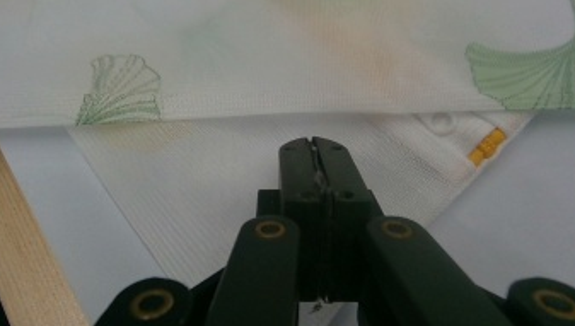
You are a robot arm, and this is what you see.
the surface at column 111, row 258 camera range	0.12 metres.
lens-to-surface at column 284, row 67 distance	0.13 metres.
true distance the small yellow tag at column 487, row 147 to the surface at column 297, row 58	0.07 metres.
est. distance the surface at column 111, row 258 to the surface at column 249, row 4	0.11 metres.
distance the surface at column 476, row 103 to the surface at column 145, row 156	0.11 metres.
sensor-to-small yellow tag at column 487, row 147 distance	0.11 metres.
the surface at column 284, row 67 distance from the surface at column 195, row 263	0.07 metres.
the surface at column 195, row 263 depth from viewpoint	0.11 metres.
